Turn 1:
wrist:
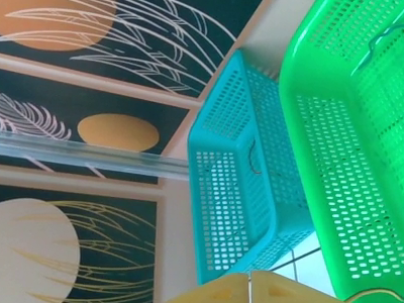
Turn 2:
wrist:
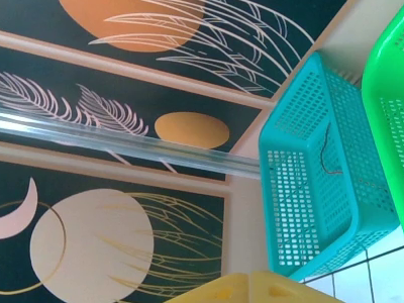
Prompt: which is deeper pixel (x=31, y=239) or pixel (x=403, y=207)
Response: pixel (x=31, y=239)

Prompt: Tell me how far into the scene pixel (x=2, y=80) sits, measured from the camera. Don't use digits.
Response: thirty-three inches

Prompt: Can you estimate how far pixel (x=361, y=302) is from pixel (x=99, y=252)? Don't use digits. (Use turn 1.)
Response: twenty-six inches

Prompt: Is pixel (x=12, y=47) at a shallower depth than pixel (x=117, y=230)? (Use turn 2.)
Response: yes

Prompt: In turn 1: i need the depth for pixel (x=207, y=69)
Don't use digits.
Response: twenty-nine inches

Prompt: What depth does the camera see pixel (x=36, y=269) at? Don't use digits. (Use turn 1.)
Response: thirty-three inches

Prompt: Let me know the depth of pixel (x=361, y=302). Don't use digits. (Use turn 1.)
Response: fourteen inches

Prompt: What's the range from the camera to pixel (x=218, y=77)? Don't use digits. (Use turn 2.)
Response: thirty inches

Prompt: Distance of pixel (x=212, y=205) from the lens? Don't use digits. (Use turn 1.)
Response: thirty inches

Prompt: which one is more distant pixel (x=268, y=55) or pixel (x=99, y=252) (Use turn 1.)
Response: pixel (x=99, y=252)

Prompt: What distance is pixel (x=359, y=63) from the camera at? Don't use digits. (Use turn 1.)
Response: twenty inches

